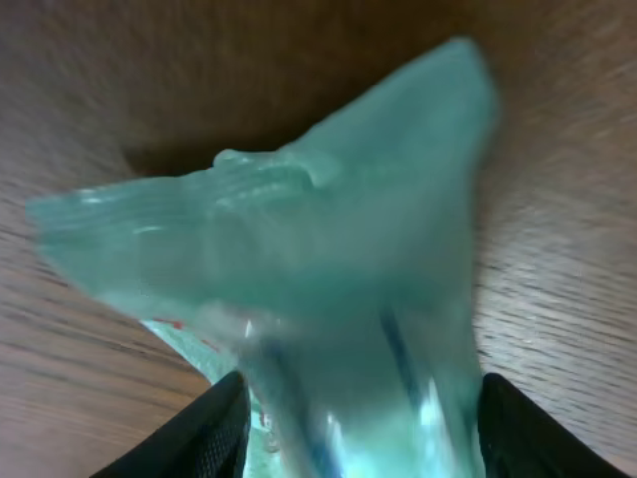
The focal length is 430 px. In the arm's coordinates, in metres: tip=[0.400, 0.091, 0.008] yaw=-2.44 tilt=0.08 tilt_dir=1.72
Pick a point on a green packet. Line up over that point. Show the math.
Green packet: pixel (283, 258)
Going straight down, the gripper lands at: (361, 375)
Error right in the picture: about -0.017 m
Error up in the picture: about 0.028 m
Picture right, in the arm's axes = (cos(yaw), sin(yaw)) = (cos(-2.44), sin(-2.44)) = (-0.764, -0.645)
Picture up, in the arm's axes = (-sin(yaw), cos(yaw)) = (0.645, -0.764)
Move = error right * picture right + error up * picture up = -0.017 * (-0.764, -0.645) + 0.028 * (0.645, -0.764) = (0.031, -0.010) m
New position = tip + move = (0.400, 0.091) + (0.031, -0.010) = (0.431, 0.081) m
Distance to move = sqrt(0.031^2 + (-0.010)^2) = 0.033 m
Lined up before moving (within 0.02 m)? 0.033 >= 0.02, so no
